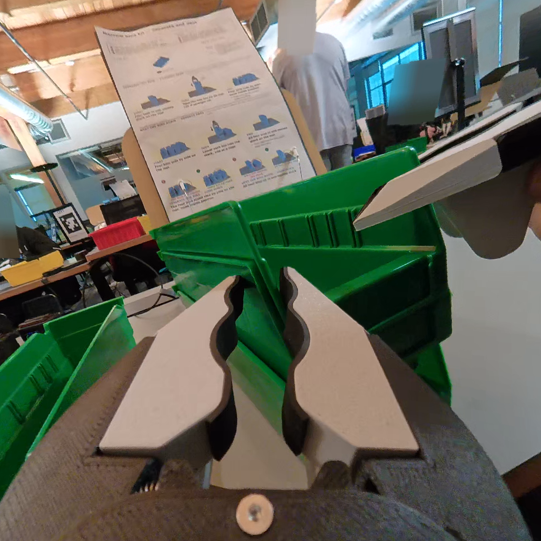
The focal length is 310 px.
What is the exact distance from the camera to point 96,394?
7.1 cm

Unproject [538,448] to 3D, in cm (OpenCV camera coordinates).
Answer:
(16.6, 11.2, 18.5)

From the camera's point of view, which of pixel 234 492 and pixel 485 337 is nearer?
pixel 234 492

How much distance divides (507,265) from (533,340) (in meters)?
0.172

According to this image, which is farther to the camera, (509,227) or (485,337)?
(485,337)

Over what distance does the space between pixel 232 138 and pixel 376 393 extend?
586 mm

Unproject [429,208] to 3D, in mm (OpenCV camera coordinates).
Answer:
(80, -30, 163)

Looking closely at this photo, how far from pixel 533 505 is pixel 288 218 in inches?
12.16

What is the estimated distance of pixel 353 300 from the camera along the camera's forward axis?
14.5 centimetres

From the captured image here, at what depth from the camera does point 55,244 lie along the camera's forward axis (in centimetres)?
224.6

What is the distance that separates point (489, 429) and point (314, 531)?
226mm

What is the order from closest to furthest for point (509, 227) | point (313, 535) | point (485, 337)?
point (313, 535) → point (509, 227) → point (485, 337)

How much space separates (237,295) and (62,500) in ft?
0.278

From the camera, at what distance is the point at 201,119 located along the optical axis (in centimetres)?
58.9

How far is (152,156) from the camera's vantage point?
55.6cm

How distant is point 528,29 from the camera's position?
5299 millimetres

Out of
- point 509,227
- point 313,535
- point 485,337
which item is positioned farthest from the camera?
point 485,337

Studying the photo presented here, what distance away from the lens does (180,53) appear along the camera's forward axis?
647mm

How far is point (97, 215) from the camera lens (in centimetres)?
324.7

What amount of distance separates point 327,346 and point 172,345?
0.046 meters

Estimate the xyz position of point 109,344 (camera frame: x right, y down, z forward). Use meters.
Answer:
(-0.169, 0.079, 0.309)

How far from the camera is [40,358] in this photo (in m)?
0.336
